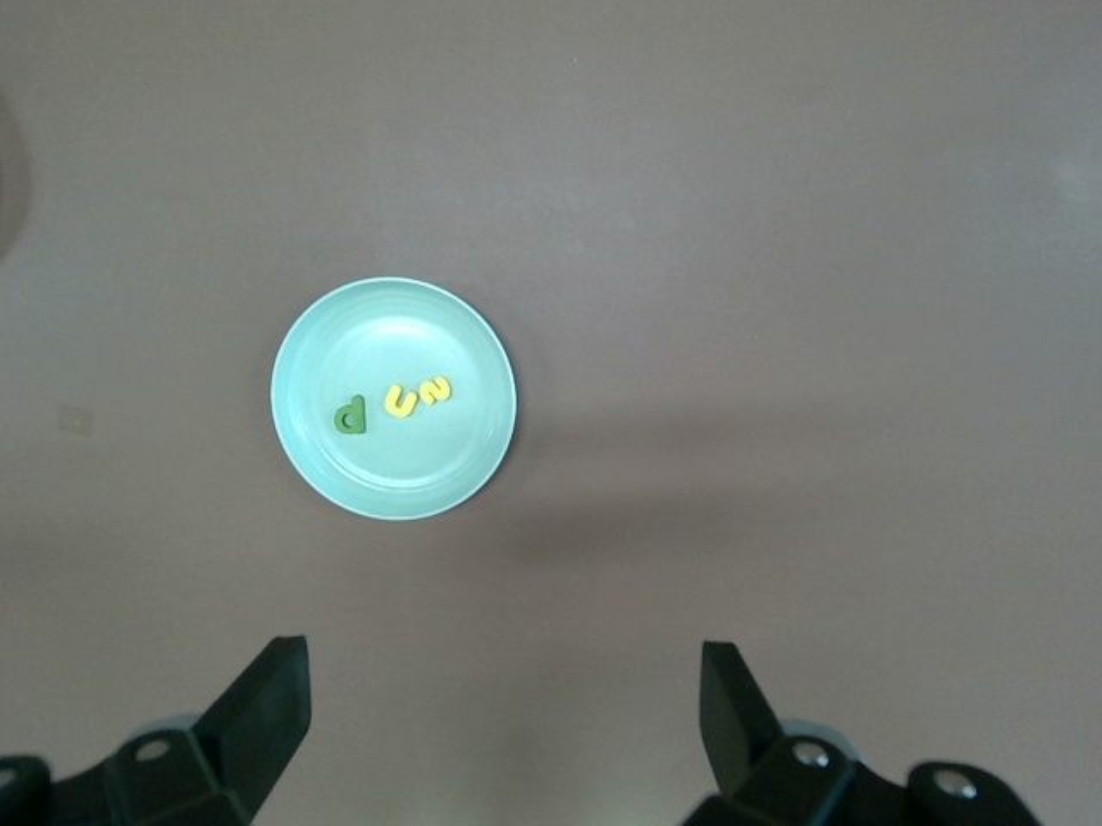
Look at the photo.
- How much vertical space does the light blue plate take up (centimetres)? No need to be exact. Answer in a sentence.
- As it sits, the light blue plate is 2 centimeters tall.
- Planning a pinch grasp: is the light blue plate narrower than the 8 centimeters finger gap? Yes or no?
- No
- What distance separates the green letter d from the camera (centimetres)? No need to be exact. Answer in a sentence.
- The camera's distance to the green letter d comes out to 56 centimeters.
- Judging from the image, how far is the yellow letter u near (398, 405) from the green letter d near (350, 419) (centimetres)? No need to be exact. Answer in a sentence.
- The vector from the yellow letter u near (398, 405) to the green letter d near (350, 419) has a length of 4 centimeters.
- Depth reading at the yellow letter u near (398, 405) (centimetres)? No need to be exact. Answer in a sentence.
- The range from the camera to the yellow letter u near (398, 405) is 56 centimeters.
